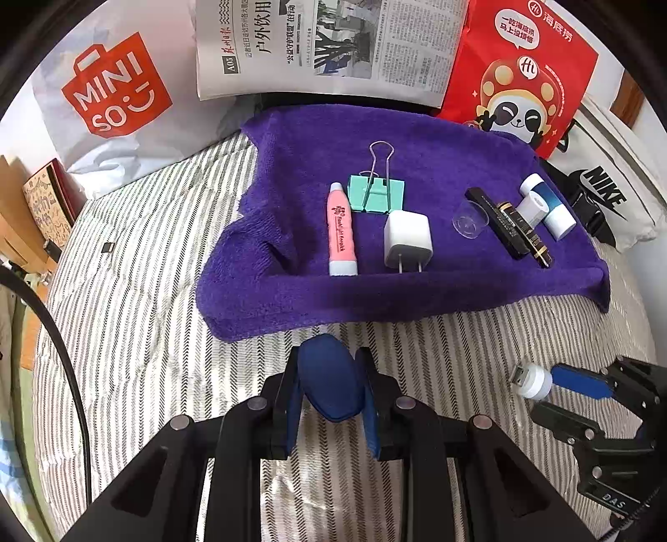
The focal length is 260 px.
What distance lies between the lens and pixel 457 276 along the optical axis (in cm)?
12.5

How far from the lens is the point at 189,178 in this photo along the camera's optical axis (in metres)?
0.204

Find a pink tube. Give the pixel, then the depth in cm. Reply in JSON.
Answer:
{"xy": [341, 232], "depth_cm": 15.8}

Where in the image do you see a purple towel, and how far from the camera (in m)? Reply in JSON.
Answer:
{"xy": [292, 288], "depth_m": 0.115}

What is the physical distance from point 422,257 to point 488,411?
108mm

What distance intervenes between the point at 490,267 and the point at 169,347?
9.21 inches

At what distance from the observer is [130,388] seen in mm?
117

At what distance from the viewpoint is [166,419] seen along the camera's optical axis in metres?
0.112

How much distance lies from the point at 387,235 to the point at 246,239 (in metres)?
0.085

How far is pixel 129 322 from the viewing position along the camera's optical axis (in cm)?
13.7

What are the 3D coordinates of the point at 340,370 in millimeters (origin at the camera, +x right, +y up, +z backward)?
(4, -30, -91)

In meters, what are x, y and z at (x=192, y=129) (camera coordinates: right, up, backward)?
(-0.136, 0.158, -0.190)

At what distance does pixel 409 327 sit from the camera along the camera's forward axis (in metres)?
0.150

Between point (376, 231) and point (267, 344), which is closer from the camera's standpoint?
point (267, 344)

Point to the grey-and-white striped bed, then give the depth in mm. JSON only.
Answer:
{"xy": [138, 292], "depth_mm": 149}

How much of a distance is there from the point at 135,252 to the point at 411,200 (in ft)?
0.757

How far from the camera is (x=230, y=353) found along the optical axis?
5.34 inches

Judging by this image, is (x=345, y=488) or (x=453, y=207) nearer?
(x=345, y=488)

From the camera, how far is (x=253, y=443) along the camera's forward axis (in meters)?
0.063

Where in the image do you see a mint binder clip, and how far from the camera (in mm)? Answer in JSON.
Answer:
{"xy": [376, 196], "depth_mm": 177}
